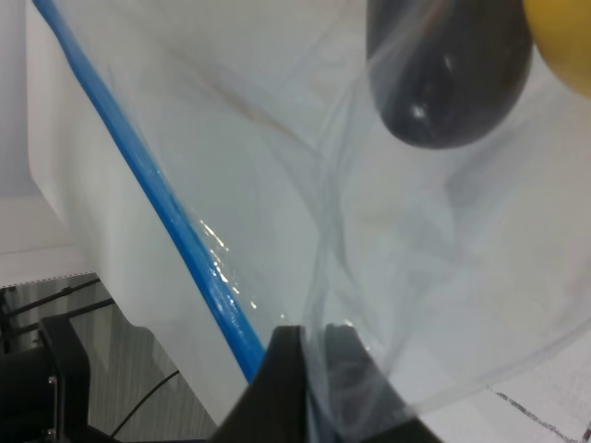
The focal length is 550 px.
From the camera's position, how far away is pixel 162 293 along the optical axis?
0.506 meters

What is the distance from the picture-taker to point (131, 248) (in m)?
0.557

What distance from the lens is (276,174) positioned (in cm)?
34.3

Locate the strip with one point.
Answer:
[166,221]

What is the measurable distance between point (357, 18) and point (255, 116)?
0.333 ft

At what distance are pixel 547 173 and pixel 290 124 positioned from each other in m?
0.156

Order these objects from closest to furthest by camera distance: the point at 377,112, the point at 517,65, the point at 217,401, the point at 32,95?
the point at 517,65, the point at 377,112, the point at 217,401, the point at 32,95

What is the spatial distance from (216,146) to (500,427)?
0.244 m

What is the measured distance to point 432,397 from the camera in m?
0.265

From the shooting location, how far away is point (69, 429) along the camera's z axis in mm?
94

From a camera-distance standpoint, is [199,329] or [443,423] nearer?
[443,423]

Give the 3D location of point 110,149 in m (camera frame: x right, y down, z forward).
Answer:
(-0.188, -0.078, 0.576)

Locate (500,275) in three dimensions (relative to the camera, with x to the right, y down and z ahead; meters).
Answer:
(0.087, 0.021, 0.235)

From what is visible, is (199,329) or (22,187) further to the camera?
(22,187)

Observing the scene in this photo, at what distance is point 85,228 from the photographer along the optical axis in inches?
26.62

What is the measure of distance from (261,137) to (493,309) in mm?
179

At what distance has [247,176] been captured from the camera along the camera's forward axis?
0.362 meters

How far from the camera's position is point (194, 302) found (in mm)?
454
